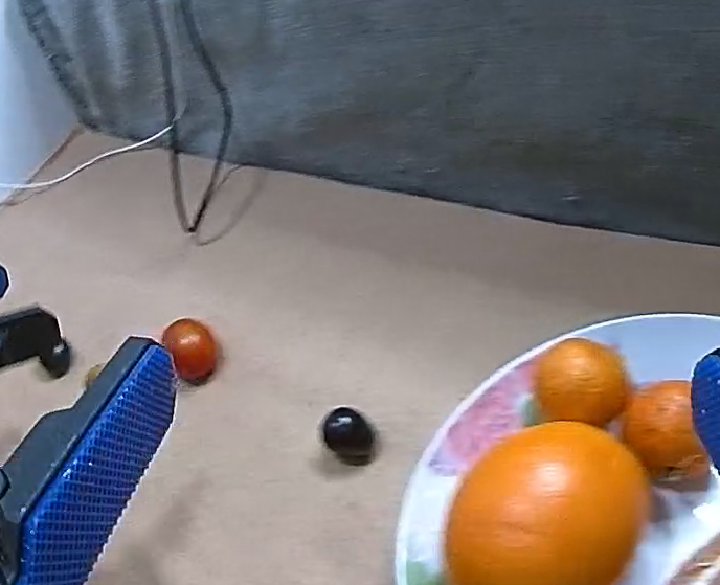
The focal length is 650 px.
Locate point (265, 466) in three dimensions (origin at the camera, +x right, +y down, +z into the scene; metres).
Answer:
(-0.044, 0.081, 0.291)

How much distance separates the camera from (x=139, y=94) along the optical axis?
477mm

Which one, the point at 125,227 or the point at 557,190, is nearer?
the point at 557,190

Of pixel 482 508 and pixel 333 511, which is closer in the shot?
pixel 482 508

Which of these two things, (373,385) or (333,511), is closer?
(333,511)

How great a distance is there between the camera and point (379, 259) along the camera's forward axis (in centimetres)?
35.8

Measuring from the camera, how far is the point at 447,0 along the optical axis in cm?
26.6

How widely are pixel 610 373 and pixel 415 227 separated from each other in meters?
0.171

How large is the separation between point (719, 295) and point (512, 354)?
10.3cm

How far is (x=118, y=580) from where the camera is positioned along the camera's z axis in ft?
0.869

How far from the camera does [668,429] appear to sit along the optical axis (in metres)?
0.202

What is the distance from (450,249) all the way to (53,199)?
0.358 metres

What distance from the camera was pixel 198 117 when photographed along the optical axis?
45.5cm

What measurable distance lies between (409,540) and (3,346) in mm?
159

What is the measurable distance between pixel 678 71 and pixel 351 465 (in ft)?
0.715

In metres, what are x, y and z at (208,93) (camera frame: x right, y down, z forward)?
(-0.108, -0.135, 0.427)

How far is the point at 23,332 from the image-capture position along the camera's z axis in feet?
0.716

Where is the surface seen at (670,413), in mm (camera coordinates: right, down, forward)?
(105, 46, 204)

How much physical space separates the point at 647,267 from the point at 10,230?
48.5 cm

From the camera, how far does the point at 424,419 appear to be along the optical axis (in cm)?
28.4

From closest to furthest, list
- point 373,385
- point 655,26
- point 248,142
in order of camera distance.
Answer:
point 655,26 < point 373,385 < point 248,142

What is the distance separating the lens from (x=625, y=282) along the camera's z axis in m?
0.297

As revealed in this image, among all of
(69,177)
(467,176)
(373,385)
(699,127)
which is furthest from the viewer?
(69,177)
